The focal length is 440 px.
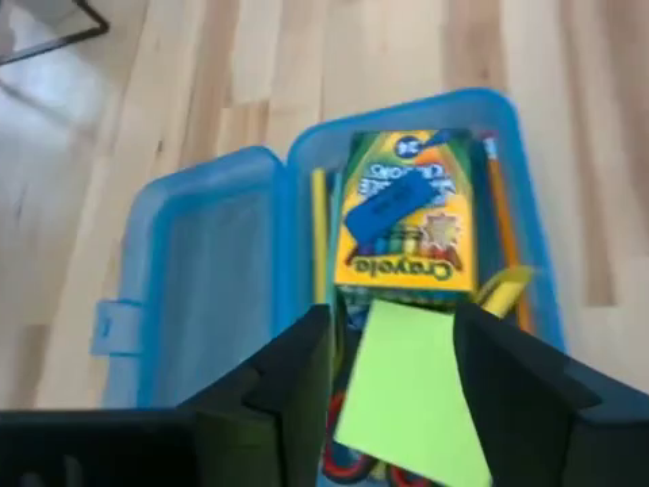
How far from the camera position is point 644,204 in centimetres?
22.8

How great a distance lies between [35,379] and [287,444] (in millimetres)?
371

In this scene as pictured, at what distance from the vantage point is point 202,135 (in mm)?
371

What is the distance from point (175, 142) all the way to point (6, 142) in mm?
225

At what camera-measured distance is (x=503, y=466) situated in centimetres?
7.7

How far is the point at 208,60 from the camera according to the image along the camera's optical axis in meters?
0.399

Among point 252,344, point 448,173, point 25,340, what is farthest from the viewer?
point 25,340

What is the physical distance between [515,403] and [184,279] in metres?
0.291

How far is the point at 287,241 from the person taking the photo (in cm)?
26.8

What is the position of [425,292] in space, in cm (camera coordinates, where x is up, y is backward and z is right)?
(-2.6, -22.5, 5.3)

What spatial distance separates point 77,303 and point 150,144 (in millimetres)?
146

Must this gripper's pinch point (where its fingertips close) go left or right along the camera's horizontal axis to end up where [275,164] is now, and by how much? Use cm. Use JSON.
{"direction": "left", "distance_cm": 4.9}

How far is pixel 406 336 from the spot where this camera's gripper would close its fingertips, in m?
0.115

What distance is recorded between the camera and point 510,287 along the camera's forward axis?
8.84 inches

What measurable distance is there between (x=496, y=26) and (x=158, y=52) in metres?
0.308

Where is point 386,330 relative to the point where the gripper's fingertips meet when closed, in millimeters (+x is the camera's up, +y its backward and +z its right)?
(-25, -115, 15)

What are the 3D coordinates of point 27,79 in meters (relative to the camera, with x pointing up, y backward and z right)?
(0.180, -0.497, -0.324)

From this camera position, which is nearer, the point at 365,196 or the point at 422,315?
the point at 422,315

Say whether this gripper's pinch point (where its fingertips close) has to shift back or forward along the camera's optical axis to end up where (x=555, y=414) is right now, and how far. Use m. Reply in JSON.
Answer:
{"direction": "back", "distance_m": 0.049}

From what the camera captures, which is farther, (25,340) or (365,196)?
(25,340)

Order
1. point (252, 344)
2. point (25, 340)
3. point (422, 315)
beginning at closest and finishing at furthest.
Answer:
point (422, 315), point (252, 344), point (25, 340)

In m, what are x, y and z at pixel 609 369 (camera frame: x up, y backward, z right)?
(-0.064, -0.211, 0.144)

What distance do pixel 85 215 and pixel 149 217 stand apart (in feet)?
0.277

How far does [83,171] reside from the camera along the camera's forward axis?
413 mm

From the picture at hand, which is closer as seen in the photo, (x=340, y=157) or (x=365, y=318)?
(x=365, y=318)

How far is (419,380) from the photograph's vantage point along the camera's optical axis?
0.680 ft

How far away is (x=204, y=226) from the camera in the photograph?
33.8 cm
